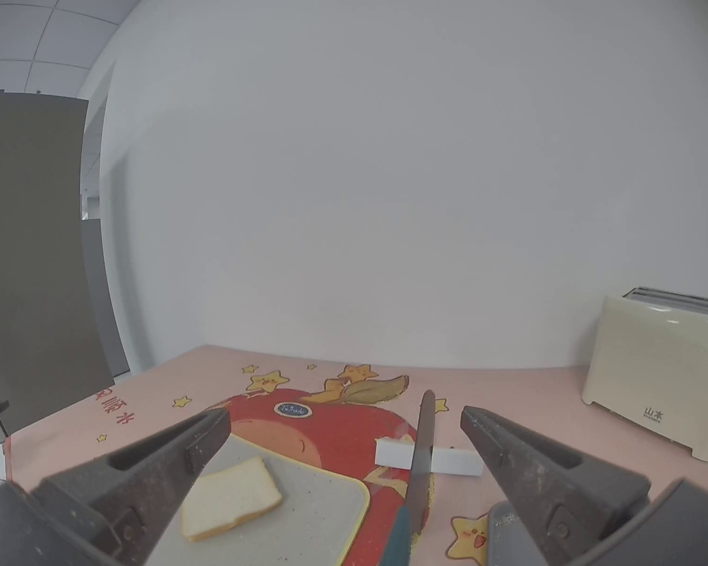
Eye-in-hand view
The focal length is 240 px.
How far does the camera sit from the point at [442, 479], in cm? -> Approximately 19.7cm
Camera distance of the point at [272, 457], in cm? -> Approximately 24.3cm
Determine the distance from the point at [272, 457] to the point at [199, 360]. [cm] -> Approximately 40.8cm
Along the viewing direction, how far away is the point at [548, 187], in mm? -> Approximately 316mm
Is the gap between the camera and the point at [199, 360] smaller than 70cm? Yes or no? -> Yes
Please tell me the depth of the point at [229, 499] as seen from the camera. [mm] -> Approximately 176mm
